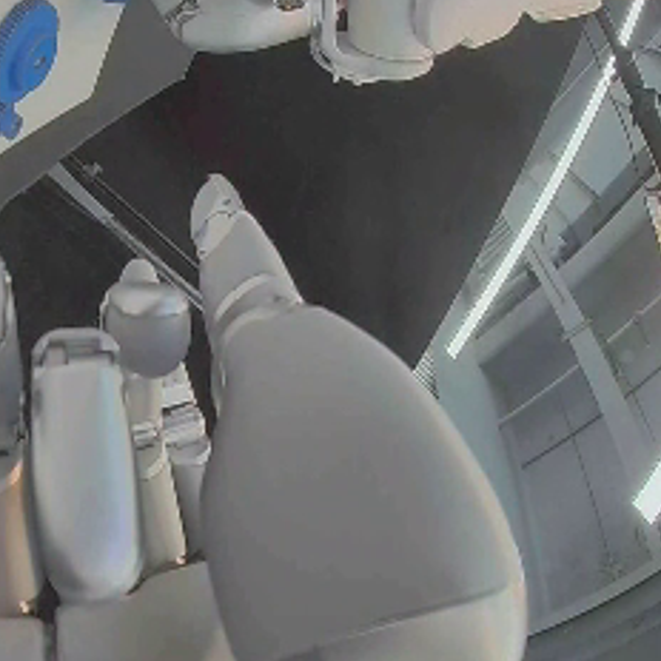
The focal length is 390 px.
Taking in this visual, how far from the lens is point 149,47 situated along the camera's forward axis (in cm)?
41.3

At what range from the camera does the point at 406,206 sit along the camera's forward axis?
124.7 cm

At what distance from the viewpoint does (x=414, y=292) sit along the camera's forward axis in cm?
136.5

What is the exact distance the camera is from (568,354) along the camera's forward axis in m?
2.537

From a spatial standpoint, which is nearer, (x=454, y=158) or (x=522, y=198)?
(x=454, y=158)

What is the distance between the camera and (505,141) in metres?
1.288

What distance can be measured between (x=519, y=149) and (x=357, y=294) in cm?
76.7

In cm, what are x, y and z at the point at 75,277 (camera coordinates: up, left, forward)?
(9.2, 53.7, 69.0)

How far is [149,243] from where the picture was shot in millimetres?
897

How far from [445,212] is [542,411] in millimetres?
1914

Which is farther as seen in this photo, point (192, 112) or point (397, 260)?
point (397, 260)

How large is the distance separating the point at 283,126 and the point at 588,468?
101.35 inches

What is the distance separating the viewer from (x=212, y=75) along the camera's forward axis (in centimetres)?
93.5

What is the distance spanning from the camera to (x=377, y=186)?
1.197m

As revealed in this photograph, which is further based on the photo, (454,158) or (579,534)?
(579,534)

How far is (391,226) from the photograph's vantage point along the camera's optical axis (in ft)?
4.119

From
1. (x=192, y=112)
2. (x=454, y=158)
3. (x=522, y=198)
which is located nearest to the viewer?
(x=192, y=112)

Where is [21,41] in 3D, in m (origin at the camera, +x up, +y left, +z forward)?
(0.140, 0.174, 0.150)

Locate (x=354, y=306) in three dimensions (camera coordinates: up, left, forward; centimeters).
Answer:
(6.6, -8.4, 131.3)

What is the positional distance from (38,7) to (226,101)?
898 millimetres

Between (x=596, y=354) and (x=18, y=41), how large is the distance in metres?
2.760

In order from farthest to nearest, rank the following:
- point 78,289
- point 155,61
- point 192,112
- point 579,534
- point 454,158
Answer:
point 579,534 > point 454,158 > point 192,112 > point 78,289 > point 155,61

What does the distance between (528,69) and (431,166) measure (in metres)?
0.536
